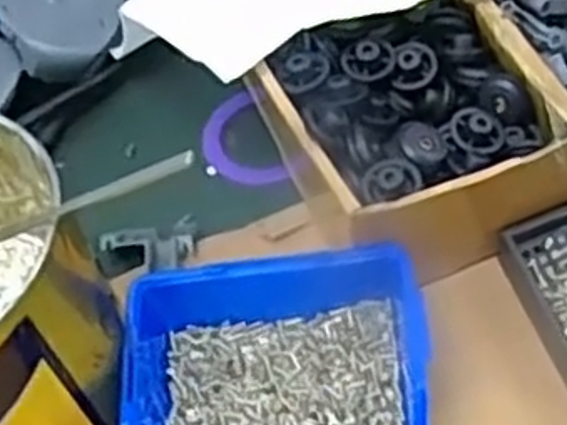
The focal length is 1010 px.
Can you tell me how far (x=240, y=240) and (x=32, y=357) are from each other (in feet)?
0.474

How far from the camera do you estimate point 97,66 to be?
0.535 metres

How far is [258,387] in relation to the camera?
415 millimetres

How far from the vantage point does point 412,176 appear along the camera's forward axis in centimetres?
40.1

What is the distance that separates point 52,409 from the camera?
359 mm

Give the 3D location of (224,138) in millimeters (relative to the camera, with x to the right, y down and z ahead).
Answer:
(-27, -37, 511)

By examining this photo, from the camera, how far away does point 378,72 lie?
0.437m

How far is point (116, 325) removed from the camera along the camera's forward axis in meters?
0.393

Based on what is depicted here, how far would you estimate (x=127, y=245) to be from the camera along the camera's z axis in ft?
1.555

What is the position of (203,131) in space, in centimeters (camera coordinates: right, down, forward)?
(-3.7, -4.0, 51.0)

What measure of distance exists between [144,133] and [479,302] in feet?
0.629

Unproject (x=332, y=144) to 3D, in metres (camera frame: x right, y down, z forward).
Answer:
(0.020, -0.027, 0.407)

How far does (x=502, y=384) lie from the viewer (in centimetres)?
41.1

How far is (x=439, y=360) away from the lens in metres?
0.423
